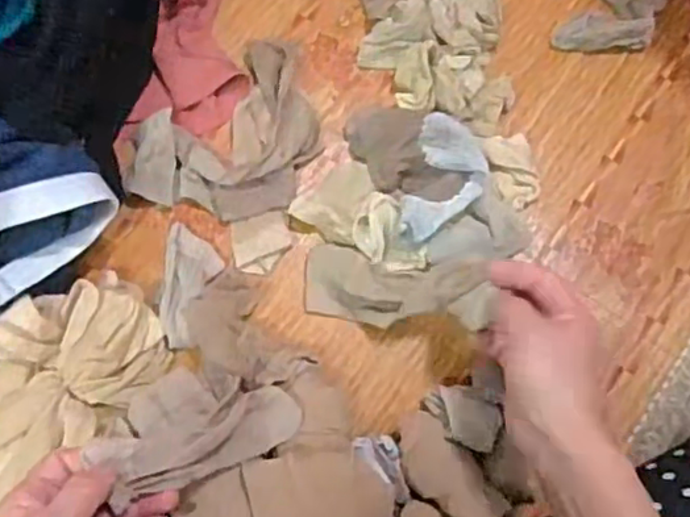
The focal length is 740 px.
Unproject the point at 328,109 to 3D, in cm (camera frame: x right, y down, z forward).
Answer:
(-1.5, -13.3, 65.0)

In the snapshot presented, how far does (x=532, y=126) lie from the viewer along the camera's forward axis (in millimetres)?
655

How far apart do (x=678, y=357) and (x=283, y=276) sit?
12.83 inches

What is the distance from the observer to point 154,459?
1.481ft

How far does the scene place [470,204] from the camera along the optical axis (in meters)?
0.611

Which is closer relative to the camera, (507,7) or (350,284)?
(350,284)

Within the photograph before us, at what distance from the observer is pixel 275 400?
55.8cm

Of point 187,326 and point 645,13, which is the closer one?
point 187,326

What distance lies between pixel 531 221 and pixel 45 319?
0.400 metres

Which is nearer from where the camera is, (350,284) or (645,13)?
(350,284)

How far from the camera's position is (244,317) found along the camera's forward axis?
1.961ft

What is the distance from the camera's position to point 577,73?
0.666m

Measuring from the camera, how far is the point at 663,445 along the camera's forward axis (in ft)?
2.011

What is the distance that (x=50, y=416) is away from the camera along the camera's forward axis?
53.6 centimetres

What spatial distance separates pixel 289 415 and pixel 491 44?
370mm

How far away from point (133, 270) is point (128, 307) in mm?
63

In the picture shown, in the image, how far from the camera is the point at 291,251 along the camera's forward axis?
61.7cm

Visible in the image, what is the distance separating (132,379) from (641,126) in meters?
0.481

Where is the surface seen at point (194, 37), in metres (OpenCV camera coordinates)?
(-0.138, -0.203, 0.660)

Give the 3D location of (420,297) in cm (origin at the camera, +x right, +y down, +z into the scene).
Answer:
(5.6, 2.8, 56.9)

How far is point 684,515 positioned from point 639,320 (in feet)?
0.508
